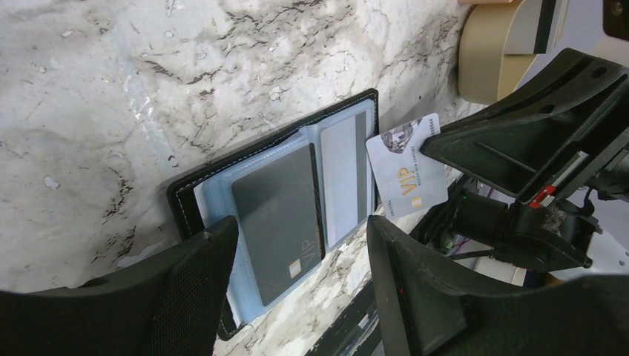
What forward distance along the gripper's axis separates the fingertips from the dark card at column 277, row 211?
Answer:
about 1.6 centimetres
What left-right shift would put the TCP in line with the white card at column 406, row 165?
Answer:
right by 7.5 centimetres
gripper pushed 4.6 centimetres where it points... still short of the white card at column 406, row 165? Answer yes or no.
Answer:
yes
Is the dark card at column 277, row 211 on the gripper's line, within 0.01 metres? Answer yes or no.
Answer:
no
